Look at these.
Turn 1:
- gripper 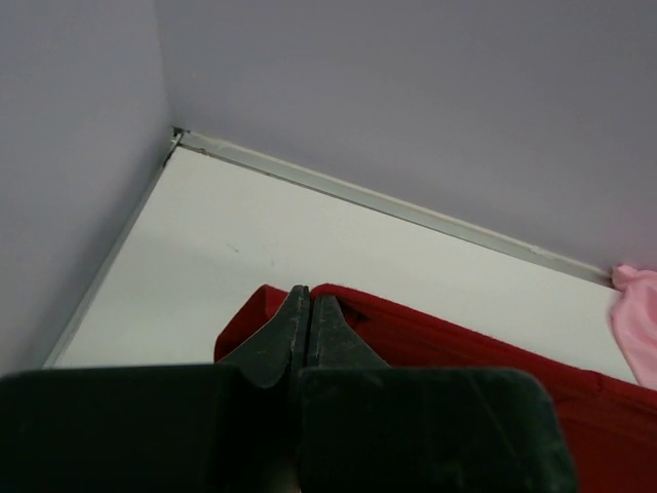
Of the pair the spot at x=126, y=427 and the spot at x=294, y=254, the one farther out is the spot at x=294, y=254.
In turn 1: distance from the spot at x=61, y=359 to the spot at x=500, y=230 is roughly 62.7 centimetres
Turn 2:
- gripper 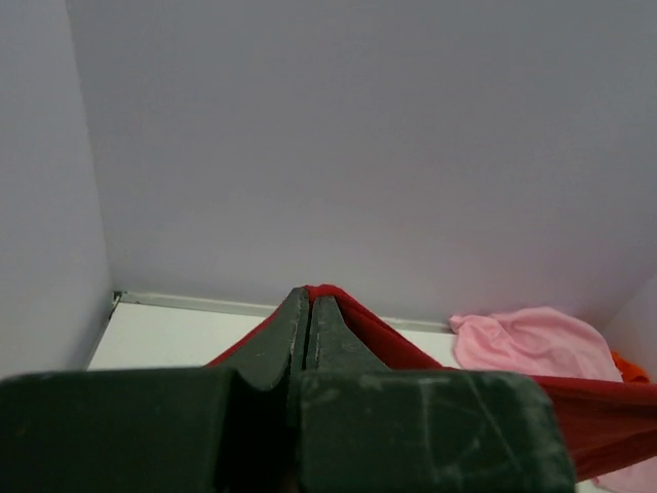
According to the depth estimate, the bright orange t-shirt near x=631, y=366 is 92.2 centimetres from the camera.
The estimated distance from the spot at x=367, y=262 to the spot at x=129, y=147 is 48.3 centimetres.
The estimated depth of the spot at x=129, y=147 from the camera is 65.0 centimetres.
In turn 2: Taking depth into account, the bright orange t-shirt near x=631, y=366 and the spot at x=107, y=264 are 117.5 centimetres apart.
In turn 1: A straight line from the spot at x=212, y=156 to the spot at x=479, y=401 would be 61.9 centimetres long.
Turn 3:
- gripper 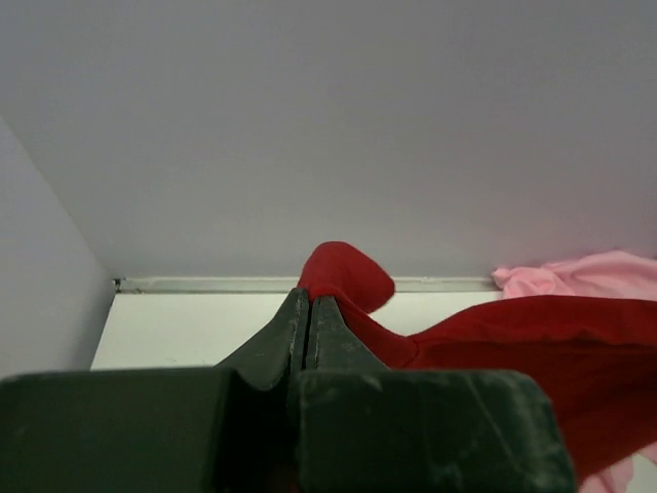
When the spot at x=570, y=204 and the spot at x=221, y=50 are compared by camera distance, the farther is the spot at x=570, y=204.
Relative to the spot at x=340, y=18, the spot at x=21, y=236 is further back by 11.5 centimetres.
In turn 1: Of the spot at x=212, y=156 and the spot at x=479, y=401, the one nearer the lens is the spot at x=479, y=401.
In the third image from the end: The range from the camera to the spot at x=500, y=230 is 65.5 centimetres.
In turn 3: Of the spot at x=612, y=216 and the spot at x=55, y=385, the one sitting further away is the spot at x=612, y=216.
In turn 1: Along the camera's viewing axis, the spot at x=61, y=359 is 42.0 centimetres out.
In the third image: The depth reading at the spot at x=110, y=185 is 59.3 centimetres.
